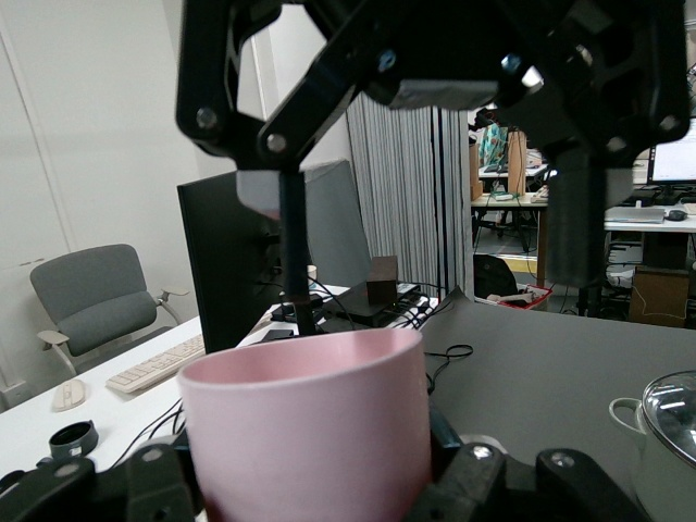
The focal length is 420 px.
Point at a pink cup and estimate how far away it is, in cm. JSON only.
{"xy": [308, 429], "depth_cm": 9.4}
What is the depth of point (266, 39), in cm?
204.5
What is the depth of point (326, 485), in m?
0.096
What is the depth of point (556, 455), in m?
0.107
